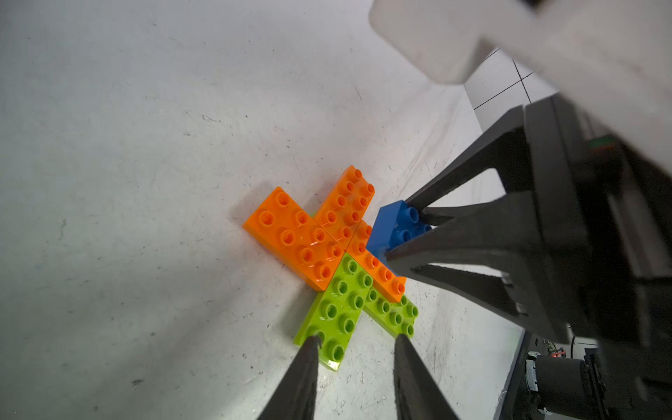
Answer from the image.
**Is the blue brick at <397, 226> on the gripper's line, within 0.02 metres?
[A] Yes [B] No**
[B]

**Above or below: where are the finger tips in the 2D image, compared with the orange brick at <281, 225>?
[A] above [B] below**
[B]

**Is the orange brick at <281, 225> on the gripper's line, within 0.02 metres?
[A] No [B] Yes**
[A]

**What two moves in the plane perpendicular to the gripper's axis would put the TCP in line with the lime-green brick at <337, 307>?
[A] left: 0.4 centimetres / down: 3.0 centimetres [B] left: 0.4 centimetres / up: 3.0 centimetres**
[A]

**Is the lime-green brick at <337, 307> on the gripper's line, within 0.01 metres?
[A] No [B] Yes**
[A]

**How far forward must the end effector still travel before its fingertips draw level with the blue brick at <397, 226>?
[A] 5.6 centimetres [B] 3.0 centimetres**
[A]

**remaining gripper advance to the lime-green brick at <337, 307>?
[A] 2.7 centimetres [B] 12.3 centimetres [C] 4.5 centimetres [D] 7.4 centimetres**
[C]

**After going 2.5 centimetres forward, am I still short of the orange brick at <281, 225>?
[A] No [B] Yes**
[B]

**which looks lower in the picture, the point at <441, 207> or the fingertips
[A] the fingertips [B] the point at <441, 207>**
[A]

